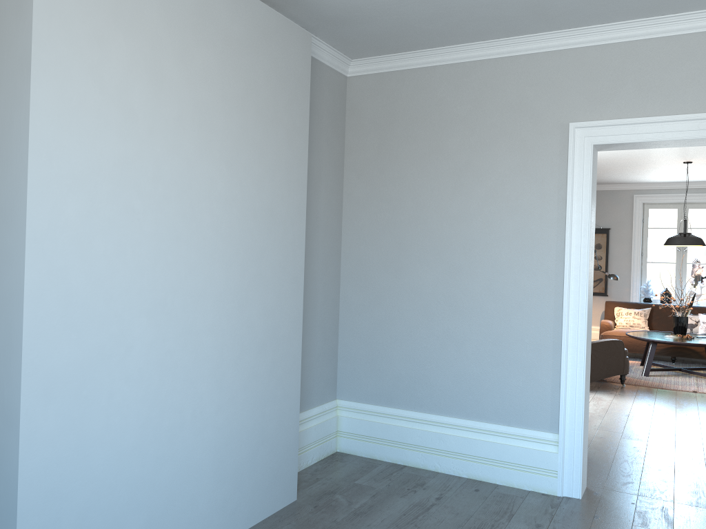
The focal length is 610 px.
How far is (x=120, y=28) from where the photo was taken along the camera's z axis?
2.26m

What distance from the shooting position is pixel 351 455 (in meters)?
4.21

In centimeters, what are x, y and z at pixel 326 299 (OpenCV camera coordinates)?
(-18, 27, 419)

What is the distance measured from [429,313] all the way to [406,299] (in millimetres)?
189

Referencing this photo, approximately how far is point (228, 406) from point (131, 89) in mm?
1469

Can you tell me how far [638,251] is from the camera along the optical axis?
32.8 ft

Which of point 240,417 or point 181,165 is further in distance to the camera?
point 240,417

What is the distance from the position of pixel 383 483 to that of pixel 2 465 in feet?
7.47

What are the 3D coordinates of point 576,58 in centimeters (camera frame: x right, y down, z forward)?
(132, -120, 362)

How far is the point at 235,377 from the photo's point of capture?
2.91 meters

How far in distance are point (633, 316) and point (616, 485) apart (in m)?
6.09

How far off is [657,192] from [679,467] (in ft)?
22.2

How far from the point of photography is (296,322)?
3358mm

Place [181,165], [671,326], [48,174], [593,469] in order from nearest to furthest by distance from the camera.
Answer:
[48,174], [181,165], [593,469], [671,326]

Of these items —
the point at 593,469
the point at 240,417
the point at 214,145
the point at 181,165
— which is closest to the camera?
the point at 181,165

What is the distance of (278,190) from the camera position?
10.4 feet

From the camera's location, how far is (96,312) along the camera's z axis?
2.20m

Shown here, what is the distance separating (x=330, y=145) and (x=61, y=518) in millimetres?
2794

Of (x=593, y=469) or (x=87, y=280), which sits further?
(x=593, y=469)

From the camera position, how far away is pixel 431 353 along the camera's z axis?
4022 mm

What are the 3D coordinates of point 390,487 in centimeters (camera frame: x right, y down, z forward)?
(22, 136, 365)

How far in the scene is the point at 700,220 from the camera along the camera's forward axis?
9.63m
